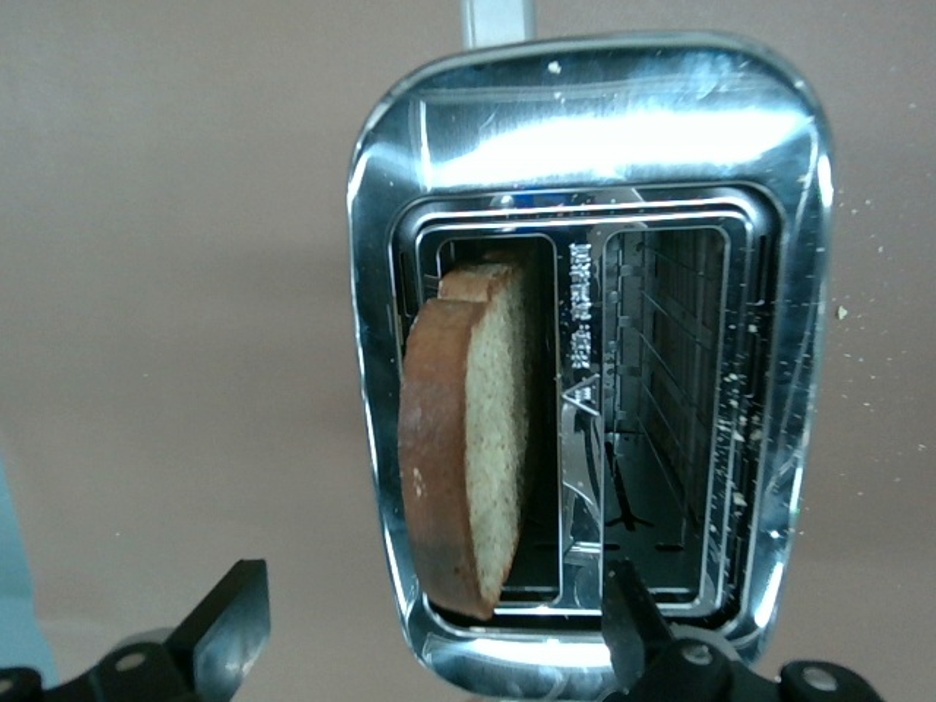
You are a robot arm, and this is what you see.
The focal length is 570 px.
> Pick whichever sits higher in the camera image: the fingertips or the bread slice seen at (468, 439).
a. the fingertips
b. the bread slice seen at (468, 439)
b
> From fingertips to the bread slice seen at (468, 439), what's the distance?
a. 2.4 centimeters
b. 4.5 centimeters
b
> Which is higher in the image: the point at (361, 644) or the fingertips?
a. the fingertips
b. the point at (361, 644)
a
